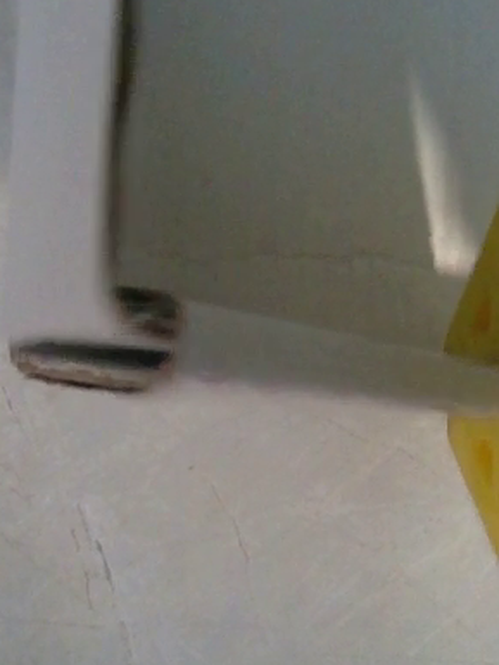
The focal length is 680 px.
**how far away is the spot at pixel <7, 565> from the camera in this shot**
129 mm

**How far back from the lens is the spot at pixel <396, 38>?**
135 mm

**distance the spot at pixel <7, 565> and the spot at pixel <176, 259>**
69 mm

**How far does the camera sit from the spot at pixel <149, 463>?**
131 mm

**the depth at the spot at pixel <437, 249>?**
134 mm

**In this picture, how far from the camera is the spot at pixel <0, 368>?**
131 mm

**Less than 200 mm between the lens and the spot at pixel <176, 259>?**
Yes

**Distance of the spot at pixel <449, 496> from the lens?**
133 mm

